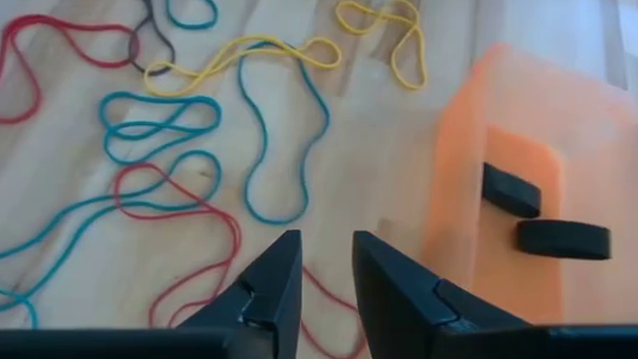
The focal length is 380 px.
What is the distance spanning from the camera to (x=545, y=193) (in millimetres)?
306

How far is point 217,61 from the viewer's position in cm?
27.2

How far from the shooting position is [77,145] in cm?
22.3

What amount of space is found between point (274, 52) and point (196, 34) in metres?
0.057

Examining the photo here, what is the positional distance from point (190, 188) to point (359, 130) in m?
0.126

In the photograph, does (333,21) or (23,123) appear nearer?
(23,123)

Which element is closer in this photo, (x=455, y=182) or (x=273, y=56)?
(x=455, y=182)

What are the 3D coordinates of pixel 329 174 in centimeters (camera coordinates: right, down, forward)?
(0.6, -0.4, 26.2)

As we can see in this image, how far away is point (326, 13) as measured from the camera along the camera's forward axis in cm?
31.7

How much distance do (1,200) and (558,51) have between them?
1.507ft

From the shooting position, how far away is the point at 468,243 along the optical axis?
0.197 meters

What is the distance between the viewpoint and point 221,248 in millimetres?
225

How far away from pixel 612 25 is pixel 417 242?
0.351m

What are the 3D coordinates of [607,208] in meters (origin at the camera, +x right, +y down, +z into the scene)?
(0.198, 0.020, 0.273)

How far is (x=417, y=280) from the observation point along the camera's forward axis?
0.076 meters

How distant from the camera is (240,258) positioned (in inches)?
8.88

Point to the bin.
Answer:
(538, 142)

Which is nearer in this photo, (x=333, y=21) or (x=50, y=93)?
(x=50, y=93)
